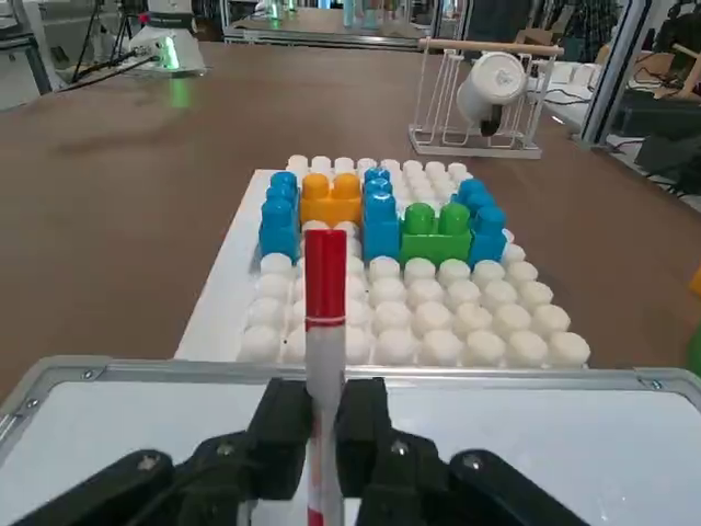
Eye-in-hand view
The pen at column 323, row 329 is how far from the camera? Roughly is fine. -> around 13 centimetres
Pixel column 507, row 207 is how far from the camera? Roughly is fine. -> around 58 centimetres
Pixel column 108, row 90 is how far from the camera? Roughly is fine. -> around 97 centimetres
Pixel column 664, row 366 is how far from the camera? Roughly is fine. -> around 34 centimetres
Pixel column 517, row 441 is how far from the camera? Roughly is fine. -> around 25 centimetres
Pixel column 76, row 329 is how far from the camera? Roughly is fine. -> around 33 centimetres
